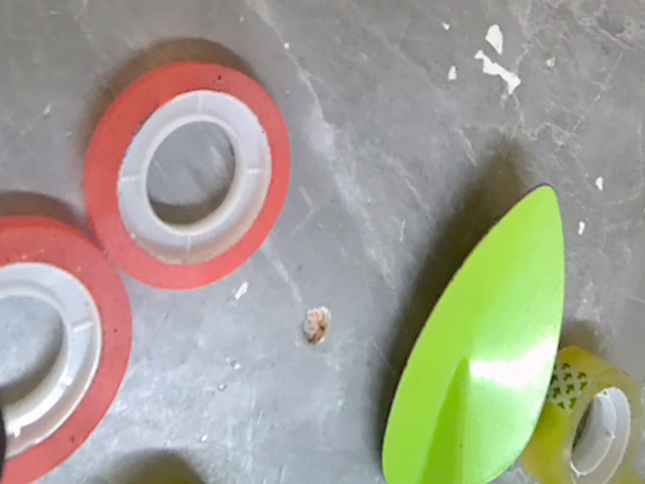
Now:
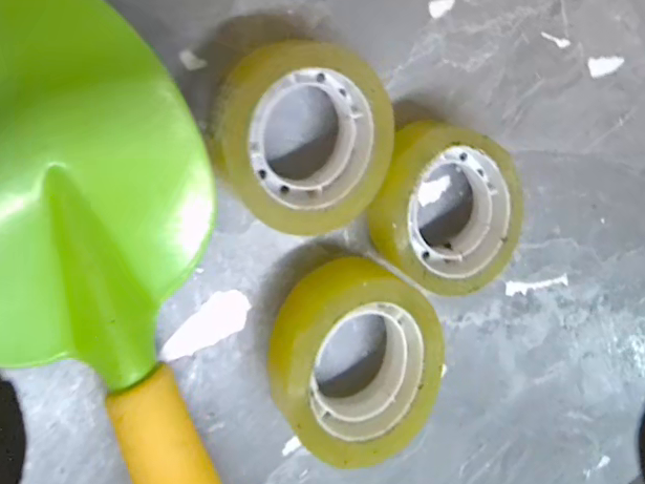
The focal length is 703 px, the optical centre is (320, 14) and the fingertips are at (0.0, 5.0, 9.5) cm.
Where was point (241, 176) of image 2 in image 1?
[551, 440]
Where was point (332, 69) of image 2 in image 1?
[620, 390]
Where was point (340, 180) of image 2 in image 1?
[595, 473]
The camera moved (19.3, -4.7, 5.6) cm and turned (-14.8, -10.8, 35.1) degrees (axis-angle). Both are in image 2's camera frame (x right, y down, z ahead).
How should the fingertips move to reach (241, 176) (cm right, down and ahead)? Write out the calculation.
Same point in image 1: (551, 440)
Lens distortion: small
Corrected for the turn = (551, 440) rotated by (14.8, 10.8, -35.1) degrees = (835, 18)
Parallax in x = 835 − 241 = 594 px
Pixels from centre = 835 − 320 = 515 px
Depth = (focal length × move right − pixels from centre × move ahead) ÷ parallax = (703 × 19.3 − 515 × 5.6) ÷ 594 = (13567.9 − 2884) ÷ 594 = 10683.9 ÷ 594 = 18.0 cm
Right of the camera ≈ -2.0 cm
Down from the camera ≈ 3.9 cm
Offset = (right, down, depth) − fingertips = (-2.0, 3.9, 18.0) − (0.0, 5.0, 9.5) = (-2.0, -1.1, 8.5) cm
Between the fingers? no
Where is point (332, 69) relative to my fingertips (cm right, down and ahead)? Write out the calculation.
Same point in image 1: (620, 390)
Lens distortion: small
Corrected for the turn = (620, 390) rotated by (14.8, 10.8, -35.1) degrees = (883, -63)
Parallax in x = 883 − 332 = 551 px
Pixels from centre = 883 − 320 = 563 px
Depth = (focal length × move right − pixels from centre × move ahead) ÷ parallax = (703 × 19.3 − 563 × 5.6) ÷ 551 = (13567.9 − 3152.8) ÷ 551 = 10415.1 ÷ 551 = 18.9 cm
Right of the camera = (x − centre x) × depth ÷ focal length = (332 − 320) × 18.9 ÷ 703 = 0.3 cm
Down from the camera = (y − centre y) × depth ÷ focal length = (69 − 14) × 18.9 ÷ 703 = 1.5 cm
Offset = (right, down, depth) − fingertips = (0.3, 1.5, 18.9) − (0.0, 5.0, 9.5) = (0.3, -3.5, 9.4) cm
Between the fingers? no
